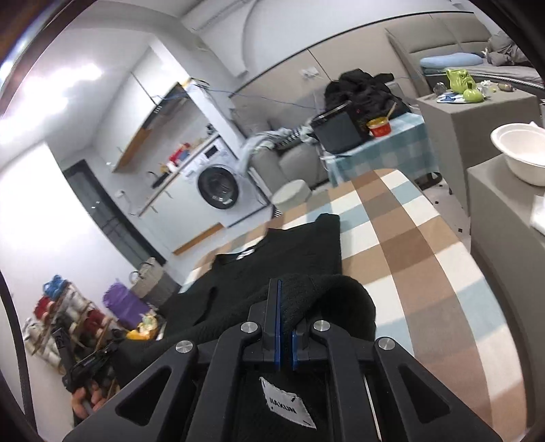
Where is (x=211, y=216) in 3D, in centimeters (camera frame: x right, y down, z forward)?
(-95.9, -25.5, 273.2)

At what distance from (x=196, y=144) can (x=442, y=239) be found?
8.412 feet

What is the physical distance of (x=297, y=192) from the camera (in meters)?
1.516

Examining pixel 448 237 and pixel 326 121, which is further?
pixel 326 121

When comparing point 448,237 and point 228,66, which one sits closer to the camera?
point 448,237

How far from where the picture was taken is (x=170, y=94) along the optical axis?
6.092 ft

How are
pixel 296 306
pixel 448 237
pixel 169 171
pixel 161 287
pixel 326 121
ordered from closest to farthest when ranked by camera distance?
pixel 296 306 < pixel 448 237 < pixel 326 121 < pixel 161 287 < pixel 169 171

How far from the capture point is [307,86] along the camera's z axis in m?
2.221

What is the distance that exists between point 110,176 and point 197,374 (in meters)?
4.034

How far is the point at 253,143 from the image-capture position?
1786 millimetres

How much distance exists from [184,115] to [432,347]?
3279 mm

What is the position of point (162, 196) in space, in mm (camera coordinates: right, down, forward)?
(-1710, -553, 2624)

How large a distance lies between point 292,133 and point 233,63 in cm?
154.8

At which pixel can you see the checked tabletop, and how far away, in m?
(409, 245), 0.271 m

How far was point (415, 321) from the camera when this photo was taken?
0.187 metres

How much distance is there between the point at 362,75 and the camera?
1.719 meters

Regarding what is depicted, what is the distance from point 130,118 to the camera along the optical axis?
82.66 inches

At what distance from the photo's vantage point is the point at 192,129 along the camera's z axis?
2500 mm
